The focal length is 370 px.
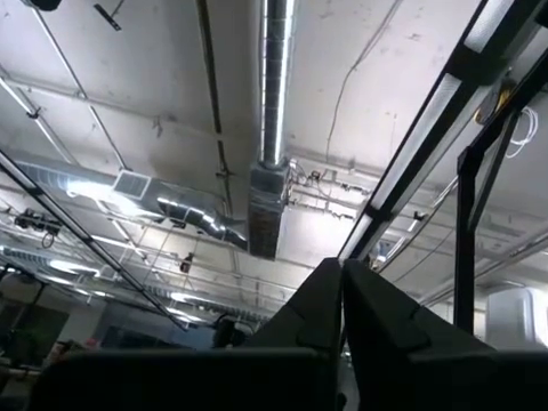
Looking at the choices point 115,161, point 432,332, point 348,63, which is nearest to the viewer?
point 432,332

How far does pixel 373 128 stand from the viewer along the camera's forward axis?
59.69 inches

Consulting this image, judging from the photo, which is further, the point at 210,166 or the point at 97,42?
the point at 210,166

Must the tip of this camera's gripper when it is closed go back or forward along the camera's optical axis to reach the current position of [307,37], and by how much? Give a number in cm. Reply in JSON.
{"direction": "forward", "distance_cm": 115.2}

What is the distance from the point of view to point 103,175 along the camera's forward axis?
2599mm

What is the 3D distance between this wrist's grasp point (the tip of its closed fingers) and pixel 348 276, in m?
0.02

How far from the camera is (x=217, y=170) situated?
2175 mm

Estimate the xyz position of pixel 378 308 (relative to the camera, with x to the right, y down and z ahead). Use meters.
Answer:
(0.021, 0.020, 0.071)

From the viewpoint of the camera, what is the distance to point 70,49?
172.1 cm

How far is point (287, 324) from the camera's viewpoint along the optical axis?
65 millimetres

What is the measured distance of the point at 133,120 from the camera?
6.606 ft

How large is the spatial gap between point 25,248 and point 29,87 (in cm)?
268.6

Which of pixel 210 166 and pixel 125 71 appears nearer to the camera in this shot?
pixel 125 71

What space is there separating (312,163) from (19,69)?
4.965 feet

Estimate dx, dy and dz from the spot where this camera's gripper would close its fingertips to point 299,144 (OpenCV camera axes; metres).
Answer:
(0.104, -0.308, 1.640)

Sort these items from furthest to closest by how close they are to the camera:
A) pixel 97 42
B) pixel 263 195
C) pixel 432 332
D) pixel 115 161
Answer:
pixel 115 161 > pixel 263 195 > pixel 97 42 > pixel 432 332

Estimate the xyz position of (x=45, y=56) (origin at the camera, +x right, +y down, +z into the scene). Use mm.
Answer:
(-1049, -687, 1804)

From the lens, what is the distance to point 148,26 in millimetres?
1479

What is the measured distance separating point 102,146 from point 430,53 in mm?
1918

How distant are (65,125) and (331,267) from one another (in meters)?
2.49

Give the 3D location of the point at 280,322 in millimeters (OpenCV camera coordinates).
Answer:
(1, 21, 66)

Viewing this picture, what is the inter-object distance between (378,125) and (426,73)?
0.30 metres

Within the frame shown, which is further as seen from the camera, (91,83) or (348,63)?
(91,83)

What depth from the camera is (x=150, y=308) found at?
419.2 centimetres

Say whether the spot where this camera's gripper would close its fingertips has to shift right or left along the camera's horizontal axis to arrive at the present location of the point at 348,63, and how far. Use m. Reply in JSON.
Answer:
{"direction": "right", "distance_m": 0.247}

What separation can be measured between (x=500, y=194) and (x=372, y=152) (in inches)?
25.45

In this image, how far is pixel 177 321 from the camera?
4184 mm
